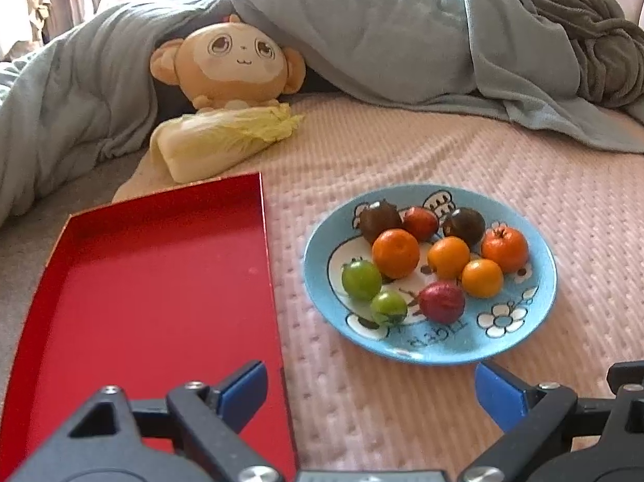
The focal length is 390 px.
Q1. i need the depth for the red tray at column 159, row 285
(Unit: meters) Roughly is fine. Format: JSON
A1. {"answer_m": 0.32}

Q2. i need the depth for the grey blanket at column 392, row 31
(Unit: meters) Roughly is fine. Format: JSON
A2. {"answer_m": 0.51}

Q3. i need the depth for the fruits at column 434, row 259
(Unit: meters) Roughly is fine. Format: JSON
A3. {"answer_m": 0.31}

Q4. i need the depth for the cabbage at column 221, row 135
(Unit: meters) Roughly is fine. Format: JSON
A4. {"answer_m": 0.42}

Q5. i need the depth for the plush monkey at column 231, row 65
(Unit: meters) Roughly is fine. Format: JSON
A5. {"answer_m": 0.46}

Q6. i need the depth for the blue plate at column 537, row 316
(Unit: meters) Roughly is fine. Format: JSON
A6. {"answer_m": 0.25}

